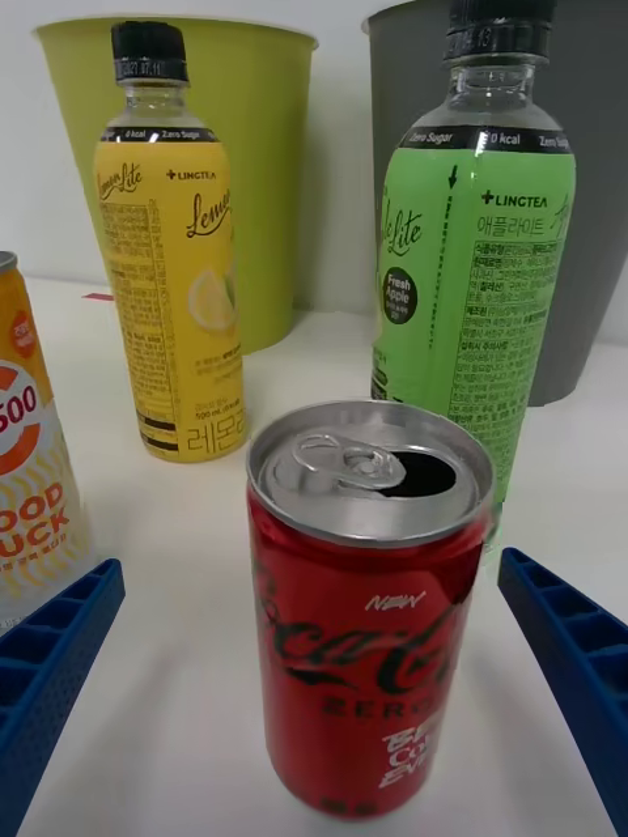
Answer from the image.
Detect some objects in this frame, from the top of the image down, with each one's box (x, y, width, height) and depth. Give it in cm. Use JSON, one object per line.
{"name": "green plastic bottle", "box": [372, 0, 204, 502], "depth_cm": 15.0}
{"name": "gray bucket", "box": [368, 0, 260, 405], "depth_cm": 25.1}
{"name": "yellow-green bucket", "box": [37, 17, 280, 335], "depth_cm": 33.2}
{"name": "yellow plastic bottle", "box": [94, 21, 151, 441], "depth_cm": 22.0}
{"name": "orange and white can", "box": [0, 251, 94, 383], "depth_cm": 17.2}
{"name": "red soda can", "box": [247, 400, 246, 419], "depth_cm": 9.4}

